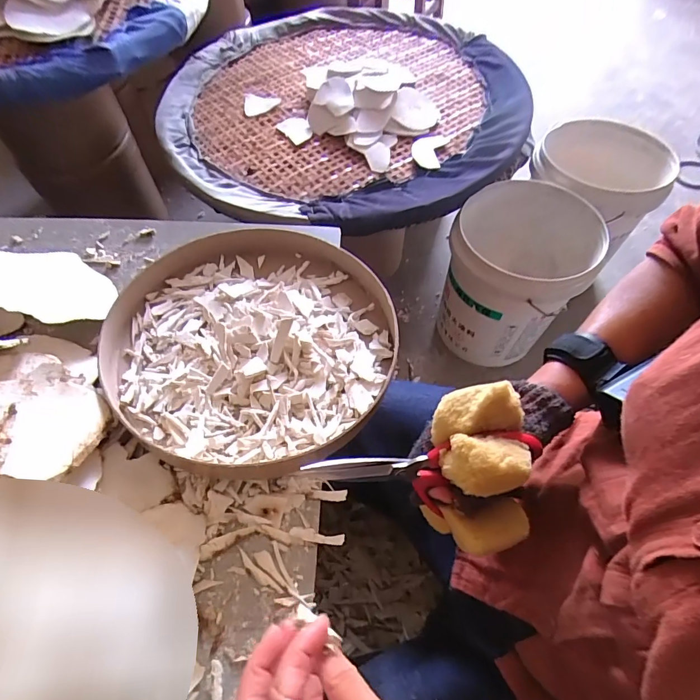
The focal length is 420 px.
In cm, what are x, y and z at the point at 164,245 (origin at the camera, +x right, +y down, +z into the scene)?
(-25.6, -14.4, 57.0)

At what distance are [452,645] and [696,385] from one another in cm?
31.4

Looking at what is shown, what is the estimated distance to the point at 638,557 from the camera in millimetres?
220

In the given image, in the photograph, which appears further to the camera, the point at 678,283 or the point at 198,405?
the point at 198,405

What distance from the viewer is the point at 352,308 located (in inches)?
19.55

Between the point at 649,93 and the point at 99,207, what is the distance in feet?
5.854

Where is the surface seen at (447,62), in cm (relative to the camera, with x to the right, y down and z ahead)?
(23.4, -69.5, 104.0)

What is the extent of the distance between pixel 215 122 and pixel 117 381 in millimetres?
809

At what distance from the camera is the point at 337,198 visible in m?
0.847

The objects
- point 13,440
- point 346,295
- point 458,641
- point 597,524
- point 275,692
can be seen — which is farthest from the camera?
point 346,295

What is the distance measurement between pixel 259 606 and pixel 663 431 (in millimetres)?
318

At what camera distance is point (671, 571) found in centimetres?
19.8

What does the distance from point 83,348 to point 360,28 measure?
3.566 feet

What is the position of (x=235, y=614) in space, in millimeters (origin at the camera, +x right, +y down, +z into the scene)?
(-95, 219, 337)

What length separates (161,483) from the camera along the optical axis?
0.383 metres

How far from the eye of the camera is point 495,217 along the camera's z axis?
91.6 centimetres

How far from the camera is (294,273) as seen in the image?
52.7cm

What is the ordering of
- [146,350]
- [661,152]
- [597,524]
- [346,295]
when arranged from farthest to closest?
[661,152] > [346,295] > [146,350] > [597,524]

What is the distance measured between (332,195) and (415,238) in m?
0.390

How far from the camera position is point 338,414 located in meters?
0.413

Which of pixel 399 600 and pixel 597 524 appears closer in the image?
pixel 597 524

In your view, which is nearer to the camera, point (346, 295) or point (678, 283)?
point (678, 283)

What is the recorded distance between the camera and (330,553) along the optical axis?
0.585 metres
